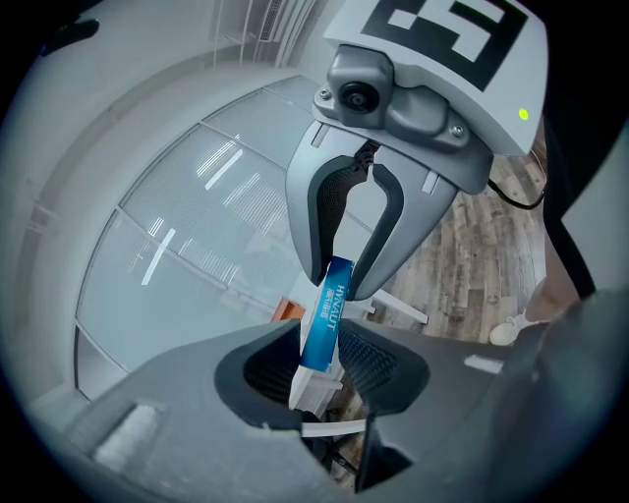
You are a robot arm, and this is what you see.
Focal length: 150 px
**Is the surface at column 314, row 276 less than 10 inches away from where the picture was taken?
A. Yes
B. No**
A. Yes

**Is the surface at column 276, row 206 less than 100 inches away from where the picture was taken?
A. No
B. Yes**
B. Yes

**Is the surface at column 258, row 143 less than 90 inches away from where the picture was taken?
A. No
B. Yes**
B. Yes

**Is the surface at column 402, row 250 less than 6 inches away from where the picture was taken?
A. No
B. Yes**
B. Yes

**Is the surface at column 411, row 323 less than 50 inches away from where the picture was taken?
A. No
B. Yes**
B. Yes

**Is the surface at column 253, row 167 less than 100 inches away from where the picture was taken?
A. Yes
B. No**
A. Yes

